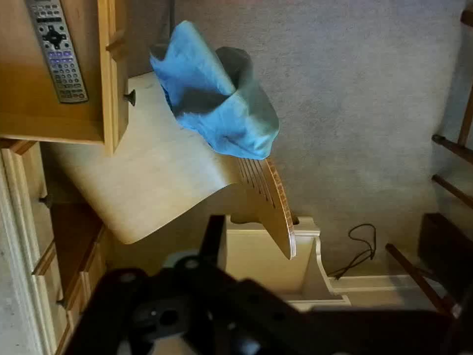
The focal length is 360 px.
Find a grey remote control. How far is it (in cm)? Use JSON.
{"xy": [57, 54], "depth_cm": 65.3}
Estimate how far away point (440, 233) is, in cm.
14.4
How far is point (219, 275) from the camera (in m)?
0.109
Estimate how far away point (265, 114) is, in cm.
58.0
